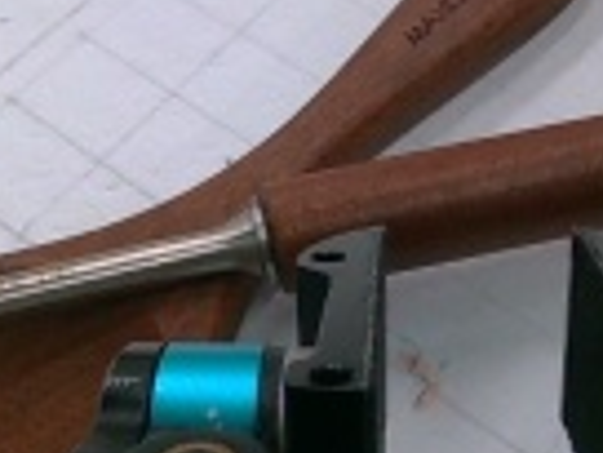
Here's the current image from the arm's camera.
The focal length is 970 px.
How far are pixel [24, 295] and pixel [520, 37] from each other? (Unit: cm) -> Around 10.3 cm.
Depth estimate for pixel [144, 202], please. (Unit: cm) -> Around 17.7 cm.
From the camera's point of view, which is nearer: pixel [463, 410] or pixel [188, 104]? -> Pixel [463, 410].
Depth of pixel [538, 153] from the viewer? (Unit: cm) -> Around 14.0 cm.
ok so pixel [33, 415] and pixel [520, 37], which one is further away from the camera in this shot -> Pixel [520, 37].
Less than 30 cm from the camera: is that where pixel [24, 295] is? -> Yep.
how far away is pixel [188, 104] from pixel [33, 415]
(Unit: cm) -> Around 6.9 cm.
